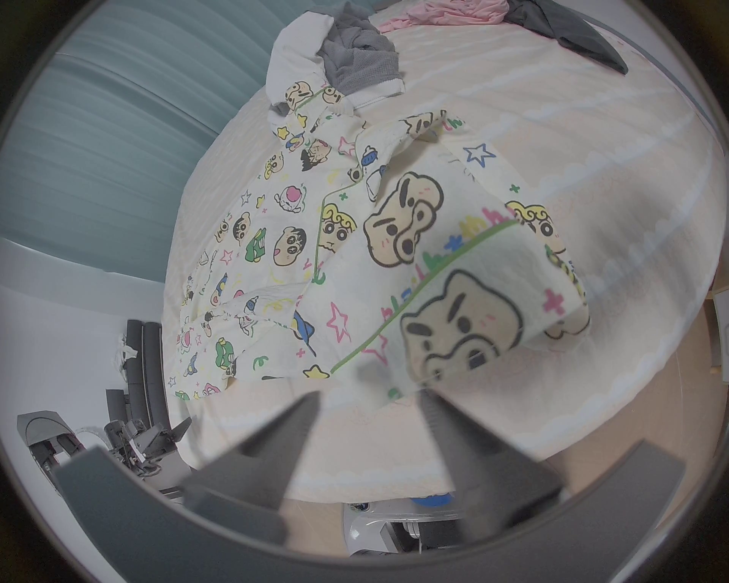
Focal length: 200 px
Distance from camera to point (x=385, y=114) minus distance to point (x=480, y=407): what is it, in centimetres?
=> 8.4
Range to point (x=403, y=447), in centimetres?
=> 12.0
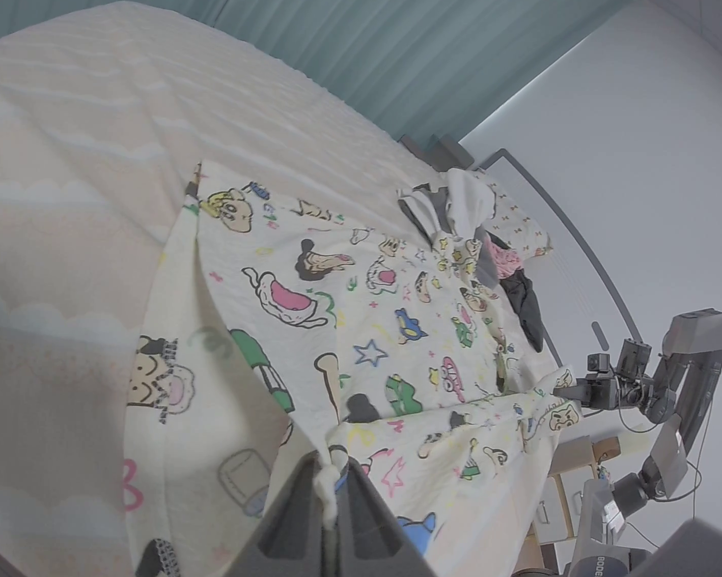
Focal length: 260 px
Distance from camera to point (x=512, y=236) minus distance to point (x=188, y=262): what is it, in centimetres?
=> 115.2
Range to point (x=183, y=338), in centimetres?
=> 10.6
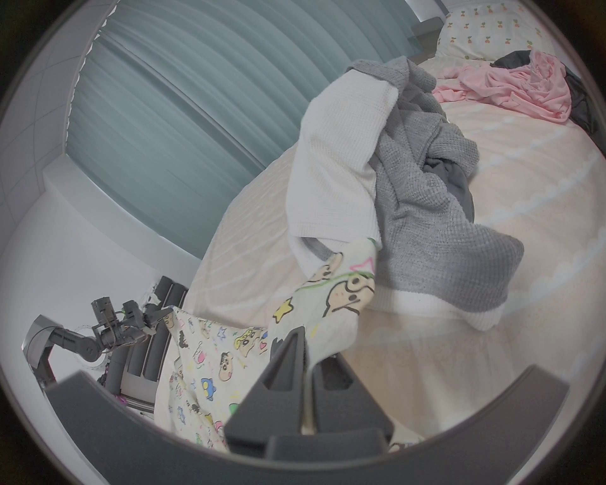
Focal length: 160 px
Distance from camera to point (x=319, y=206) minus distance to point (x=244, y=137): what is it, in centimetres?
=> -87.6
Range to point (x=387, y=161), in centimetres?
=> 12.8
